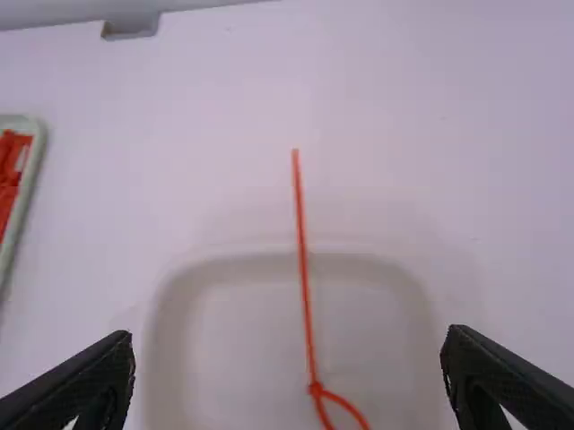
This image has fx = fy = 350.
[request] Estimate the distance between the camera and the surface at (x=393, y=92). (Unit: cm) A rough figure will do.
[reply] 31
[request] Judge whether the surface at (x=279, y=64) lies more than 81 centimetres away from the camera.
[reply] No.
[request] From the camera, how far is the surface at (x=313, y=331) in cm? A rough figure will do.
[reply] 25
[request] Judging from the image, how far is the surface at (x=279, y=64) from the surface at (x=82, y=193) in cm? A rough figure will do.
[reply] 22
